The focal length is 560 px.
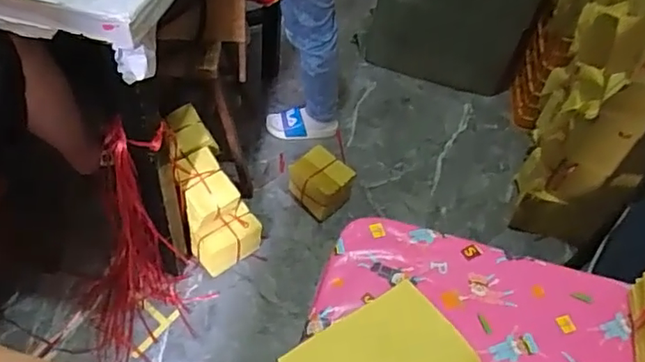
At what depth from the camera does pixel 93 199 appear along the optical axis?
1327mm

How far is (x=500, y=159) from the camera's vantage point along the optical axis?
5.827 ft

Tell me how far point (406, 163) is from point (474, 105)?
1.150 feet

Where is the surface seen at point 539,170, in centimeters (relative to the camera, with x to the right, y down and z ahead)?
(60.6, -3.0, 156.1)

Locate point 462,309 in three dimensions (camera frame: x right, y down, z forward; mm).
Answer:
(171, 156, 679)

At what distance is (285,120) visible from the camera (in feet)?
5.748

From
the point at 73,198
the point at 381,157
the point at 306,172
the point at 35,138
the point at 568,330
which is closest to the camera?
the point at 568,330

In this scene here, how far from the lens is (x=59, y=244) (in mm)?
1398

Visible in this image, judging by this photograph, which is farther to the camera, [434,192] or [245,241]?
[434,192]

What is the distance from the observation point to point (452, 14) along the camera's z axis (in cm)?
175.6

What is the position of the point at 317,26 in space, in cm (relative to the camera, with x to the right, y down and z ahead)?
(-1.2, -39.9, 144.4)

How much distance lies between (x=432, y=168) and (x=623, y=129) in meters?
0.587

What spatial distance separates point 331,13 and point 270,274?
70.9 centimetres

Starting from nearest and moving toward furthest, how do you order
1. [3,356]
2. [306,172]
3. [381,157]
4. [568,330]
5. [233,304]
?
[3,356]
[568,330]
[233,304]
[306,172]
[381,157]

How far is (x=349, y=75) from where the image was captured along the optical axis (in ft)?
6.656

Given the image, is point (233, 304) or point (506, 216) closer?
point (233, 304)

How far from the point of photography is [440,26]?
179.7 cm

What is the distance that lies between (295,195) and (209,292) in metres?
0.372

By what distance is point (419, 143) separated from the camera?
1798mm

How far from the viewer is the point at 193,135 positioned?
54.64 inches

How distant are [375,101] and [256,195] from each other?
519mm

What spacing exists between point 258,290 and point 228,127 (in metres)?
0.439
